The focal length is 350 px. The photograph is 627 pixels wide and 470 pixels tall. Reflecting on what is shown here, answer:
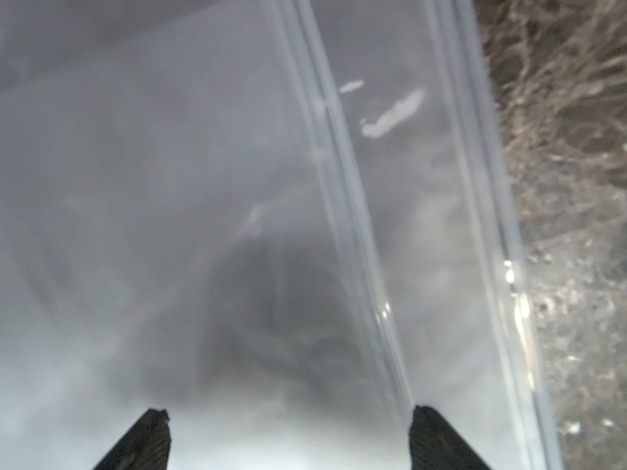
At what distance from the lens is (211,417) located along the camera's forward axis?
11.6cm

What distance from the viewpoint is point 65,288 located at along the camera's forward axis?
0.11 metres

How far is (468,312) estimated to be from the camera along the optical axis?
0.10 metres

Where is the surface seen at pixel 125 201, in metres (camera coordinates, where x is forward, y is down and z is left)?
(0.106, -0.010, 0.059)

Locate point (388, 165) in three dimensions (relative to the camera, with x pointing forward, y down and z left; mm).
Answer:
(99, -18, -20)

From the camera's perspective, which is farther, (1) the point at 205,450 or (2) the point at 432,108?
(1) the point at 205,450

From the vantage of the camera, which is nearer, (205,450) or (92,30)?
(92,30)

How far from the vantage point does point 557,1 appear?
0.09 metres

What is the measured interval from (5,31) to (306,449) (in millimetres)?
156

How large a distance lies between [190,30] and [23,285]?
0.319 ft

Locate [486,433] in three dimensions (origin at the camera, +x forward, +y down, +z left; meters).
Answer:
(0.111, 0.055, -0.050)

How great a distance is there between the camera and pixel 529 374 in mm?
107

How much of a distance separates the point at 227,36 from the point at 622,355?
0.445 ft

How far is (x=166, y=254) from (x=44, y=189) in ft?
0.15

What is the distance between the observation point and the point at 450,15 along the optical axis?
9.2 cm

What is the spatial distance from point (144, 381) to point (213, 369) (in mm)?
25

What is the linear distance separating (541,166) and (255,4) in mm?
87

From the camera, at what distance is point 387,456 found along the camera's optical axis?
0.11 metres

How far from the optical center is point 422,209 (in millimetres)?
101

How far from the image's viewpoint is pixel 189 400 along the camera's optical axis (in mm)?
116
